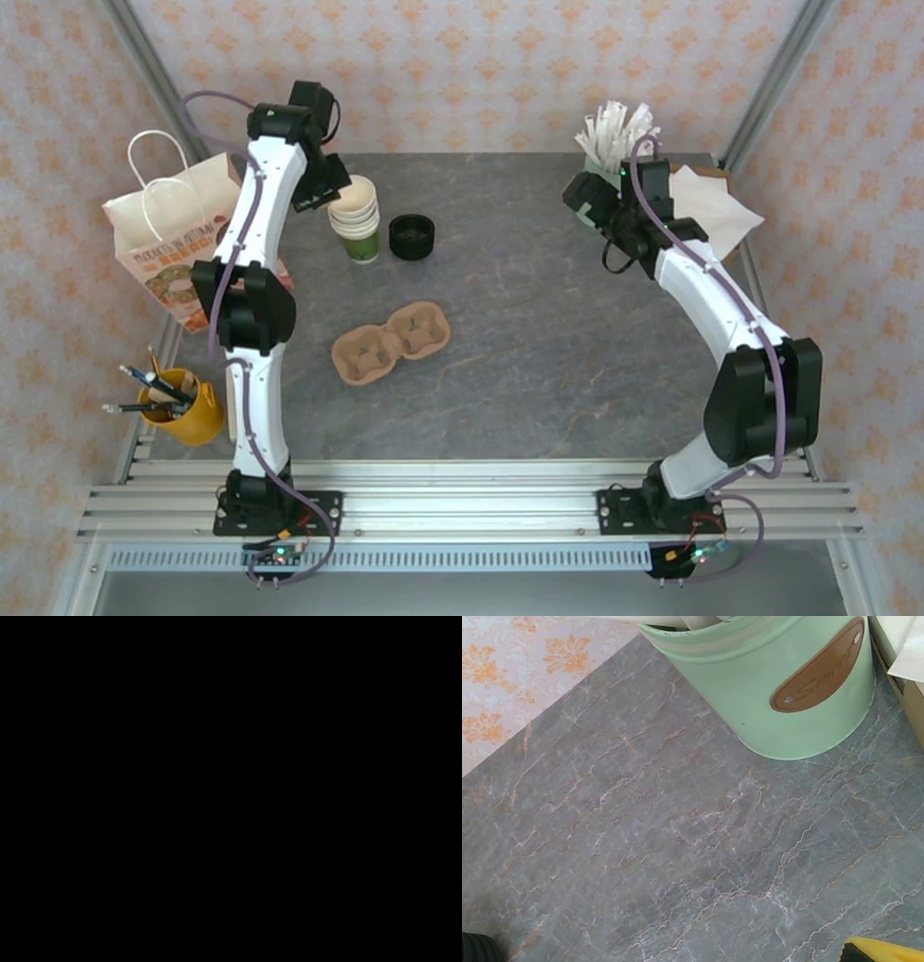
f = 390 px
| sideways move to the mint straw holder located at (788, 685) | Right: 7.5 cm. |
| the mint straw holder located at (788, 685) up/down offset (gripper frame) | Up: 4.3 cm. |
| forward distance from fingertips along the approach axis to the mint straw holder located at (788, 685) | 13.9 cm. |
